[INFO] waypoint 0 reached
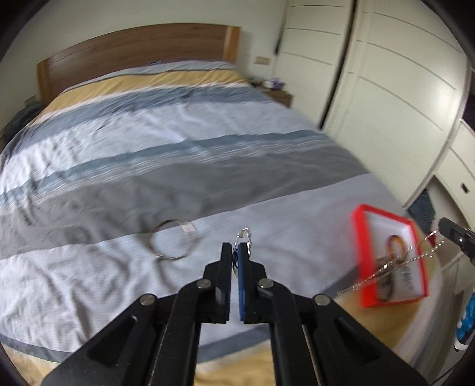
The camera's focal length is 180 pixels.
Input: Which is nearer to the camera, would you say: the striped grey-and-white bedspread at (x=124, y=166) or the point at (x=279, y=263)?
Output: the point at (x=279, y=263)
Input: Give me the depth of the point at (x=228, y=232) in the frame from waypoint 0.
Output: 27.6 cm
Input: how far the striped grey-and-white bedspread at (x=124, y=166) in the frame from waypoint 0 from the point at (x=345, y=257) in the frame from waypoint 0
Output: 48.3 cm
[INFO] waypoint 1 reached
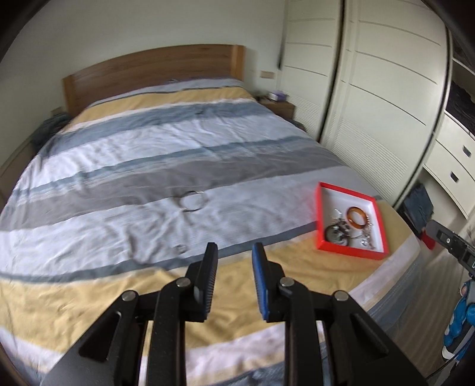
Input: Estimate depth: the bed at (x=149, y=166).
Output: 56.5 cm
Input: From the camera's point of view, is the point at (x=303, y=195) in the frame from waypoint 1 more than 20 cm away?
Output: yep
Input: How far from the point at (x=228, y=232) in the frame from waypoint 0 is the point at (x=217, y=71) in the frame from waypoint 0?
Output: 123.9 cm
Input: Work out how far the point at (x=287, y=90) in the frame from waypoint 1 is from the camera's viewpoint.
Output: 171.9 cm
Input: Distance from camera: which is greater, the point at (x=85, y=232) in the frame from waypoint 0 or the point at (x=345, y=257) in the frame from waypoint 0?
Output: the point at (x=345, y=257) in the frame from waypoint 0
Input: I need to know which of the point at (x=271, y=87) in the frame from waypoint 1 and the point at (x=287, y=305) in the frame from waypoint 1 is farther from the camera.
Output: the point at (x=271, y=87) in the frame from waypoint 1
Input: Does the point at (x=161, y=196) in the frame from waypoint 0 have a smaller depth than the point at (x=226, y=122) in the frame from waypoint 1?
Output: yep
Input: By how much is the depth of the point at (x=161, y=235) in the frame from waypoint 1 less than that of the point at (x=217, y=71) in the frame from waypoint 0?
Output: 67.4 cm
